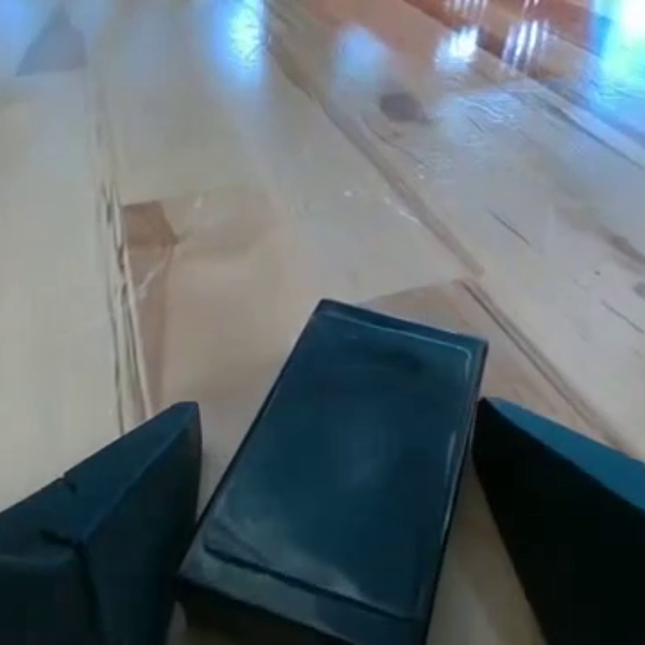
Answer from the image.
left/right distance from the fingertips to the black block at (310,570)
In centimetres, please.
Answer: 0.9 cm left
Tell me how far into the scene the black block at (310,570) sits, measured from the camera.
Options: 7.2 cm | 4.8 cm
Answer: 7.2 cm
